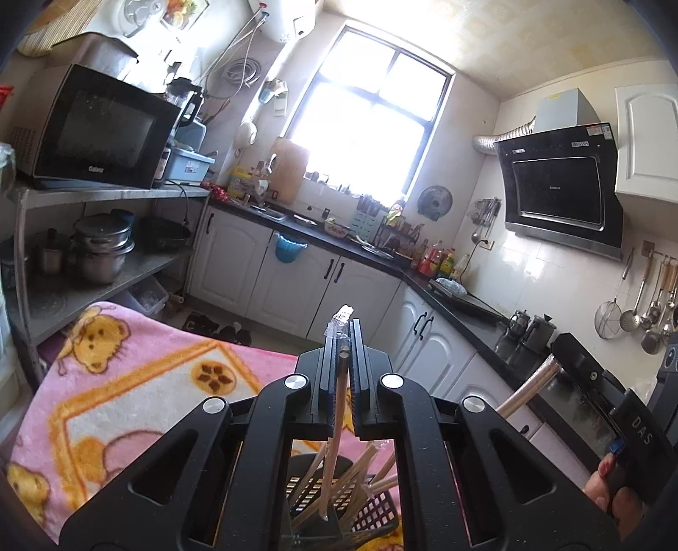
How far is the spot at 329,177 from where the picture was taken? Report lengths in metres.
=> 1.96 meters
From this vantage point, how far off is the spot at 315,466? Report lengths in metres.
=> 0.19 meters
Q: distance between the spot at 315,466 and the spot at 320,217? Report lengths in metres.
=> 1.88 meters
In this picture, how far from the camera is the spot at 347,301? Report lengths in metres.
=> 1.57 meters
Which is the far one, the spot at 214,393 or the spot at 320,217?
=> the spot at 320,217
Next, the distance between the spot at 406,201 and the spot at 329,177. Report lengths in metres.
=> 0.64 meters
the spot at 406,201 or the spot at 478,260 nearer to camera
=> the spot at 478,260
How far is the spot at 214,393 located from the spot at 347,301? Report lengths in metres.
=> 1.22 meters
